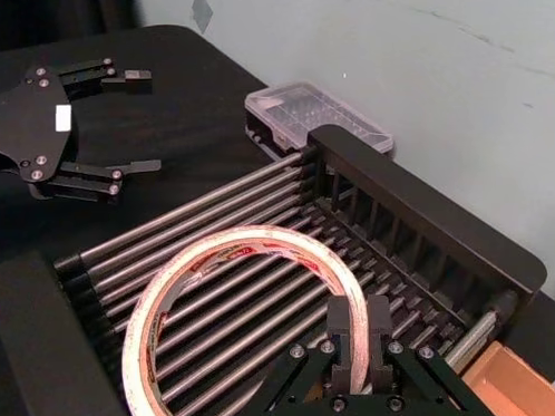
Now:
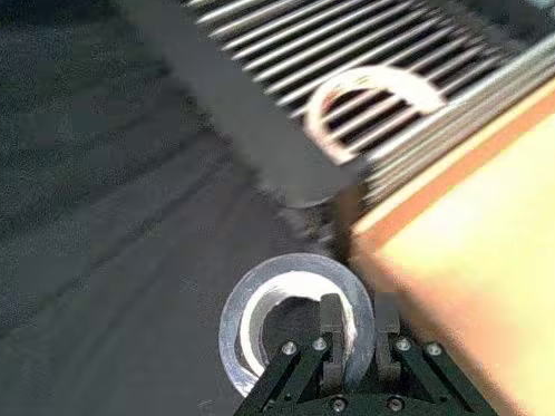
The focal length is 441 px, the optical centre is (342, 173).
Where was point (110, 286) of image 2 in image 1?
out of view
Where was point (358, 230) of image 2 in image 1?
out of view
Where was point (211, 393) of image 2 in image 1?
out of view
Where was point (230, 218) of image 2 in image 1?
out of view
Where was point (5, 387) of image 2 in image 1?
out of view
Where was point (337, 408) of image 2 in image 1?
on the gripper
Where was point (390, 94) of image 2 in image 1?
hidden
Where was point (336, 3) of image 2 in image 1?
hidden
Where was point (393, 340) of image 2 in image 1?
on the gripper
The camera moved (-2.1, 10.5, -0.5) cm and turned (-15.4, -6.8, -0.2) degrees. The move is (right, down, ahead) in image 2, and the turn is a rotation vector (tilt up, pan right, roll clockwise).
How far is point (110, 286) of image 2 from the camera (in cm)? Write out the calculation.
Match in image 1: out of view, so can't triangulate
Depth ≈ 24.9 cm
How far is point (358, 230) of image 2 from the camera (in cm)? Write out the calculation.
Match in image 1: out of view, so can't triangulate
Depth ≈ 22.5 cm
